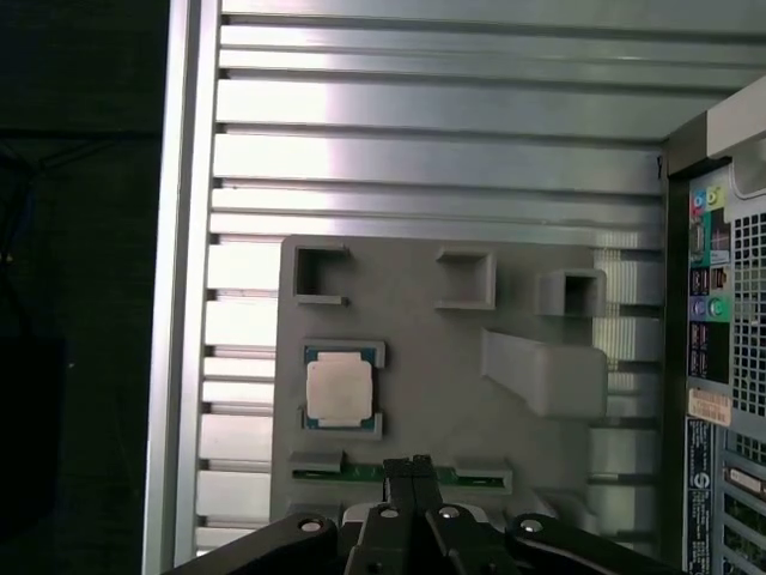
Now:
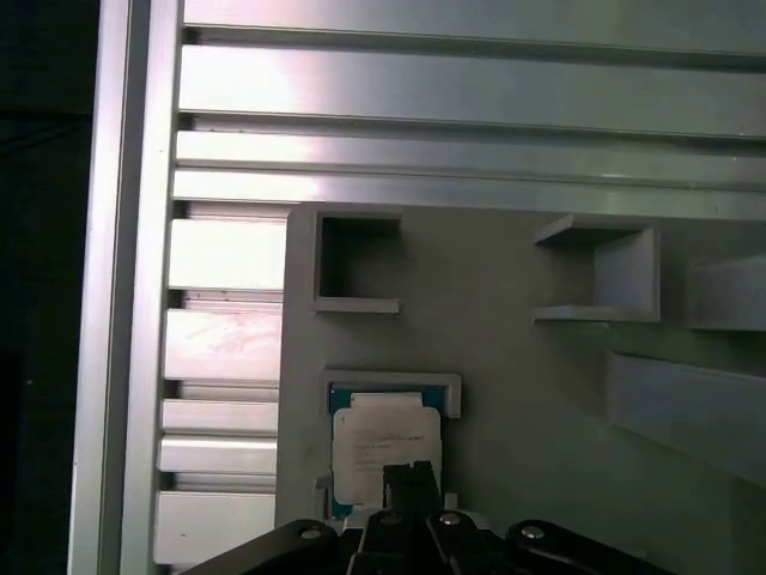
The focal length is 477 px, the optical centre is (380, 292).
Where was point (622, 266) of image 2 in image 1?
[481, 276]
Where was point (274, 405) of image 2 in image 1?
[272, 361]
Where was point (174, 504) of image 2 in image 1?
[211, 422]
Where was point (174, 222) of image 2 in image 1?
[210, 247]
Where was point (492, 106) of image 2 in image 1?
[411, 171]
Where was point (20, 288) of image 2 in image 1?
[62, 283]
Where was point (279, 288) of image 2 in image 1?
[275, 288]
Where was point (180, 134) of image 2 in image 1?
[214, 191]
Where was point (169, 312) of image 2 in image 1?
[207, 303]
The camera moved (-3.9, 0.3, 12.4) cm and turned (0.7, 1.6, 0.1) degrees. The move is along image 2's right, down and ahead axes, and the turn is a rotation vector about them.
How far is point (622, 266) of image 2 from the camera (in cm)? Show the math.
In image 1: (481, 276)
Lens distortion: small
Without the rotation = (481, 276) rotated by (-0.7, -1.6, -0.1) degrees = (467, 282)
Disparity in x = 467 - 622 = -155 px
Pixels from centre = 467 - 380 = 87 px
Depth = (focal length * move right - pixels from centre * move ahead) / disparity = (477 * (-3.9) - 87 * 12.4) / (-155) = (-1860.3 - 1078.8) / (-155) = -2939.1 / (-155) = 19.0 cm
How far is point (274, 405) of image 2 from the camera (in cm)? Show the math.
In image 1: (272, 361)
Lens distortion: small
Without the rotation = (272, 361) rotated by (-0.7, -1.6, -0.1) degrees = (258, 368)
Disparity in y = 368 - 405 = -37 px
Pixels from centre = 368 - 292 = 76 px
Depth = (focal length * move down - pixels from centre * move ahead) / disparity = (477 * 0.3 - 76 * 12.4) / (-37) = (143.1 - 942.4) / (-37) = -799.3 / (-37) = 21.6 cm
